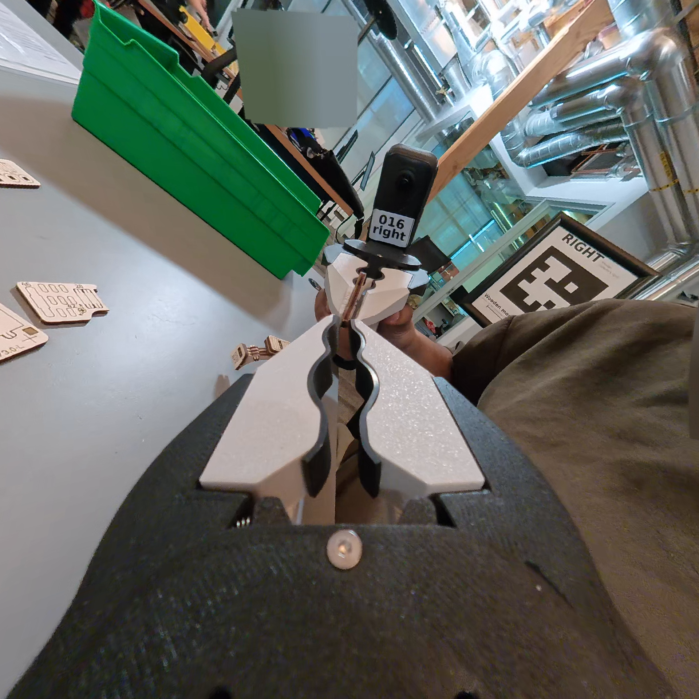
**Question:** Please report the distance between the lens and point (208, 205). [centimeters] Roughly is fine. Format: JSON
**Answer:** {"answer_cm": 36}

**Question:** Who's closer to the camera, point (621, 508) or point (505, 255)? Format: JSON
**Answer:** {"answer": "point (621, 508)"}

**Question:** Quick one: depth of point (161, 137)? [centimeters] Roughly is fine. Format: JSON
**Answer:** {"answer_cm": 31}

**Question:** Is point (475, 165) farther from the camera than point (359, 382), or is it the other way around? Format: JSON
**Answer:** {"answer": "point (475, 165)"}

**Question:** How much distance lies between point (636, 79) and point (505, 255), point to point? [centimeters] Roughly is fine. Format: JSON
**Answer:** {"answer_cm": 226}

